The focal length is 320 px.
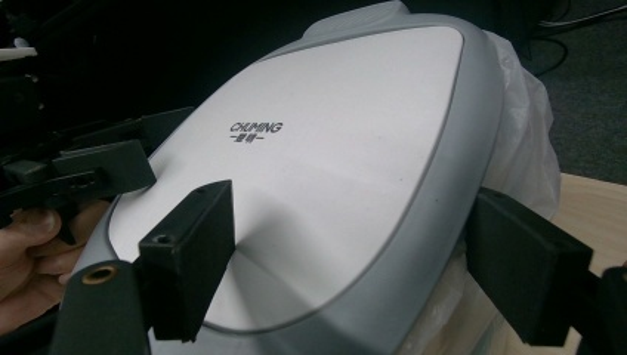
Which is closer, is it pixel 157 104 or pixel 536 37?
pixel 157 104

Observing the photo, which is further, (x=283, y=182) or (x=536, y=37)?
(x=536, y=37)

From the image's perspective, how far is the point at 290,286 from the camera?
0.281 ft

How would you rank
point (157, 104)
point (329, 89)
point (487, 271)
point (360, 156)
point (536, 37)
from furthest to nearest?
1. point (536, 37)
2. point (157, 104)
3. point (329, 89)
4. point (360, 156)
5. point (487, 271)

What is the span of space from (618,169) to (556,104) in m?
0.376

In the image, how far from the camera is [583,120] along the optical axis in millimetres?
1148

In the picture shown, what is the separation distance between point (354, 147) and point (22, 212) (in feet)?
0.577

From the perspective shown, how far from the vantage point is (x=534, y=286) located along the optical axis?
70mm

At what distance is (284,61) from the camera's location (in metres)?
0.221

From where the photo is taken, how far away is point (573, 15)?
60.48 inches

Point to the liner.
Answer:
(518, 148)

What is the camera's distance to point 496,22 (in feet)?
4.475

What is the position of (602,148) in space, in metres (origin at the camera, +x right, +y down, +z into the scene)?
(0.954, -0.099, 1.046)

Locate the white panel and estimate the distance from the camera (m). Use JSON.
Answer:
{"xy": [318, 170], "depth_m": 0.117}

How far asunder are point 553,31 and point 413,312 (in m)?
1.986

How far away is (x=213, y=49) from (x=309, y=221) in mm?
1087

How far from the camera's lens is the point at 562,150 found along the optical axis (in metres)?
1.109

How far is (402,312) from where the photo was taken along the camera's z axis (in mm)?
76

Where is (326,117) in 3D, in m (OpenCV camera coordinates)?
(0.006, -0.029, 0.152)
